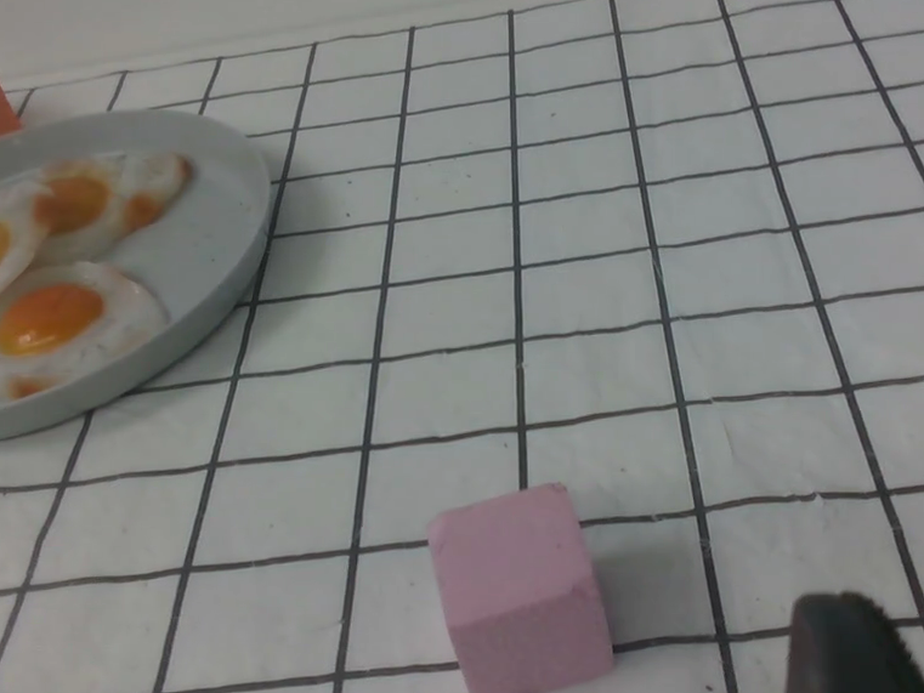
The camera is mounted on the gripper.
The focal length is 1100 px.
Operator: How wide is the pink cube, for grasping purposes?
Robot: Best guess: 3.5 centimetres.
Operator: What's the straight distance from the pink cube at pixel (521, 590) over to the eggs at pixel (6, 282)?
Robot: Best guess: 25.9 centimetres.
Operator: Checking: how far is the eggs from my camera right now?
Robot: I'd say 40.2 centimetres.
